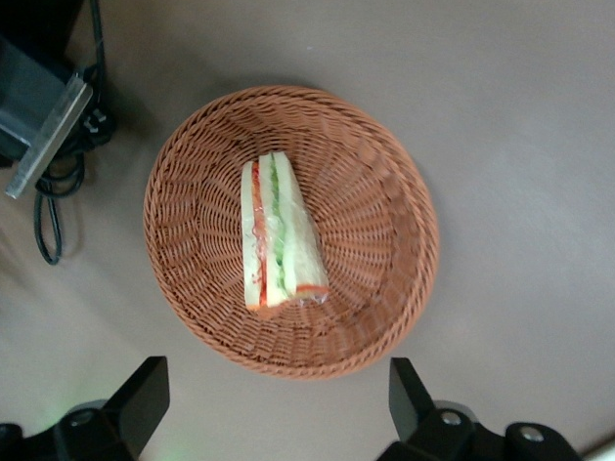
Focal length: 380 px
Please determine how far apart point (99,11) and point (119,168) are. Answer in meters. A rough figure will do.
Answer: 0.16
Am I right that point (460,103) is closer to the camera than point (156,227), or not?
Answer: yes
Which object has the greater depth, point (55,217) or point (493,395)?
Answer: point (55,217)
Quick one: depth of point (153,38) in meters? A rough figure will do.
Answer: 0.39
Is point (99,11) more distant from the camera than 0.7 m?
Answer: no
